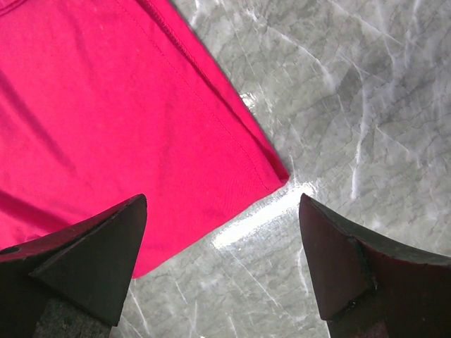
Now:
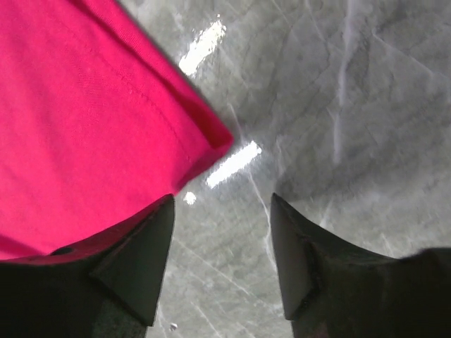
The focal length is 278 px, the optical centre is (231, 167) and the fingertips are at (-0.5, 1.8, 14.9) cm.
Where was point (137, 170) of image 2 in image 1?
[218, 191]
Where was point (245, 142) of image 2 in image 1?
[296, 180]
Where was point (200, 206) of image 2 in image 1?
[255, 223]
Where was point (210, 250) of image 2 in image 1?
[254, 260]
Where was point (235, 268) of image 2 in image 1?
[270, 279]
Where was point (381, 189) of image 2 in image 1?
[381, 219]
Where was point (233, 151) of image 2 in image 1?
[288, 185]
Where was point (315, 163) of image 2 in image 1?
[339, 198]
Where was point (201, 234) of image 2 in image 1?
[250, 246]
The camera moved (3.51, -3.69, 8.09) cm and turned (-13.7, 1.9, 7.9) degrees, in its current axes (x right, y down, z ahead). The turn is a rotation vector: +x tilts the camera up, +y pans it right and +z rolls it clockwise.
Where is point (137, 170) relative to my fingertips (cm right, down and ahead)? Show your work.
Match in image 1: (218, 191)
Lens distortion: small
With the camera's turn undone = (218, 191) rotated by (13.7, -1.9, -7.9) degrees = (207, 127)
Parallax in x = 207 - 137 = 70 px
Pixels from centre = 207 - 231 = -24 px
Depth = (focal length × move right - pixels from centre × move ahead) / parallax = (278 × 3.51 - (-24) × 8.09) / 70 = (975.78 - (-194.16)) / 70 = 1169.94 / 70 = 16.7 cm
Right of the camera = (x - centre x) × depth / focal length = (137 - 231) × 16.7 / 278 = -5.6 cm
Down from the camera = (y - centre y) × depth / focal length = (170 - 167) × 16.7 / 278 = 0.2 cm
From the fingertips = (right, down, depth) - fingertips = (-5.6, 0.2, 16.7) - (-0.5, 1.8, 14.9) = (-5.1, -1.6, 1.8) cm
Between the fingers? no
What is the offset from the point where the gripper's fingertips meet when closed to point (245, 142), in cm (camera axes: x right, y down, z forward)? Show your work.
Match in image 1: (296, 180)
Lens distortion: small
With the camera's turn undone = (296, 180) rotated by (13.7, -1.9, -7.9) degrees = (284, 105)
Parallax in x = 284 - 245 = 39 px
Pixels from centre = 284 - 231 = 53 px
Depth = (focal length × move right - pixels from centre × move ahead) / parallax = (278 × 3.51 - 53 × 8.09) / 39 = (975.78 - 428.77) / 39 = 547.01 / 39 = 14.0 cm
Right of the camera = (x - centre x) × depth / focal length = (245 - 231) × 14.0 / 278 = 0.7 cm
Down from the camera = (y - centre y) × depth / focal length = (142 - 167) × 14.0 / 278 = -1.3 cm
From the fingertips = (right, down, depth) - fingertips = (0.7, -1.3, 14.0) - (-0.5, 1.8, 14.9) = (1.2, -3.1, -0.9) cm
Between the fingers? no
